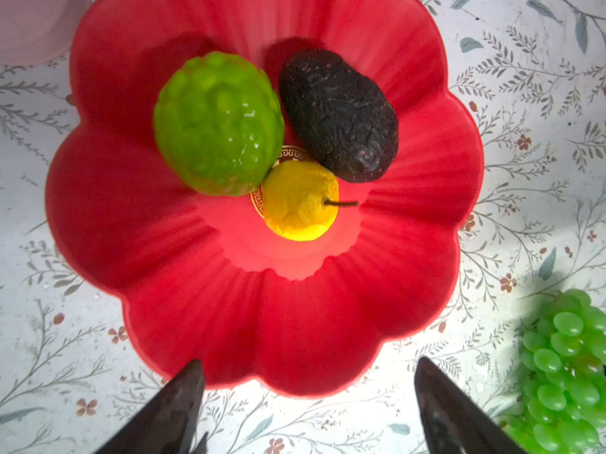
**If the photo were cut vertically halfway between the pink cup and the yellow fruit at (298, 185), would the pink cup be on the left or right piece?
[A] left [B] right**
A

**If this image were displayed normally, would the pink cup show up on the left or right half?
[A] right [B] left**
B

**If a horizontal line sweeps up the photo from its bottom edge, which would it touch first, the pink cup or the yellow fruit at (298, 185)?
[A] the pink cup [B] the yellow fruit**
B

